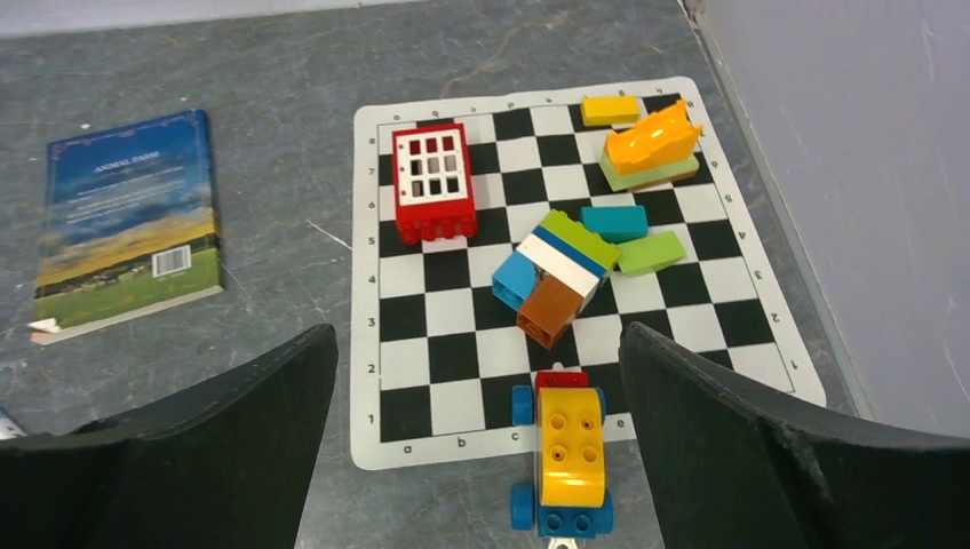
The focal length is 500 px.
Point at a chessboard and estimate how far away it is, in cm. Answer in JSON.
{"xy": [443, 353], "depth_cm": 37.3}
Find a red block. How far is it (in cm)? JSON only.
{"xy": [436, 214], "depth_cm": 39.1}
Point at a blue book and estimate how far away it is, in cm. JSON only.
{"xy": [129, 240], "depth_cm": 42.1}
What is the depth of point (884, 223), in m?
0.357
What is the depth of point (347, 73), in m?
0.515
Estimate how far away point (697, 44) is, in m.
0.517
